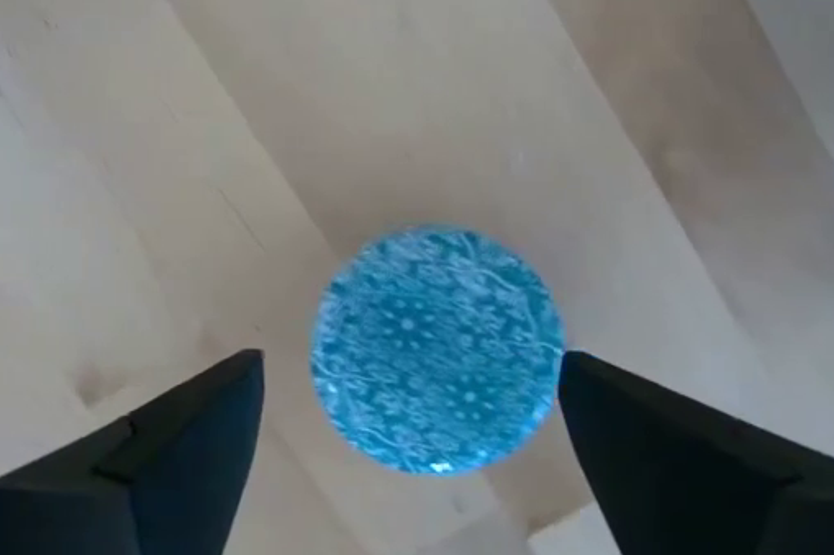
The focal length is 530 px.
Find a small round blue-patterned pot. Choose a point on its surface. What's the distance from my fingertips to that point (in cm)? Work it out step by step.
Where the fingertips would meet: pixel (419, 374), depth: about 10.9 cm
Small round blue-patterned pot: pixel (436, 352), depth: about 12.4 cm
Ahead = object depth - fingertip depth = 12.4 - 10.9 = 1.5 cm
Right of the fingertips: about 0.6 cm
Down from the fingertips: about -0.2 cm
Distance = sqrt(ahead^2 + right^2 + down^2) = sqrt(1.5^2 + 0.6^2 + (-0.2)^2) = 1.6 cm
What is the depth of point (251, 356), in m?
0.102
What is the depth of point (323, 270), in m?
0.164
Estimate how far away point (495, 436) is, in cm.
12.8
